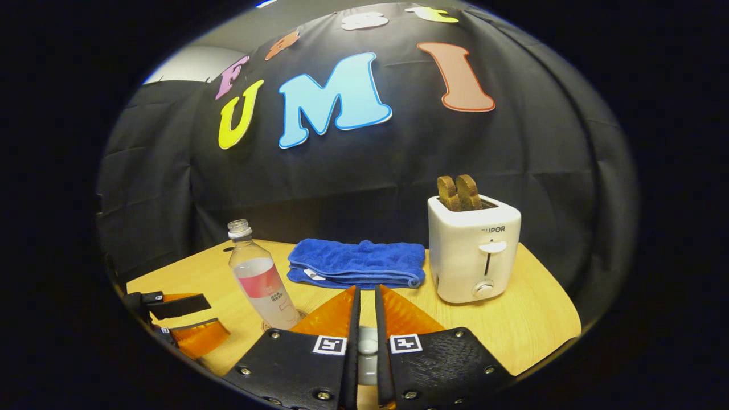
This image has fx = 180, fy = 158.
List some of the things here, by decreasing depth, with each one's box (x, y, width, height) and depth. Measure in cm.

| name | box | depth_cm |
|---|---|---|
| colorful letter sign | [219, 80, 45, 69] | 52.1 |
| colorful letter sign | [279, 52, 113, 97] | 38.7 |
| blue towel | [288, 239, 137, 51] | 36.8 |
| toasted bread slice | [437, 176, 24, 35] | 27.6 |
| toasted bread slice | [456, 174, 26, 37] | 26.8 |
| white toaster | [427, 195, 94, 108] | 19.8 |
| clear plastic bottle | [228, 219, 72, 111] | 16.3 |

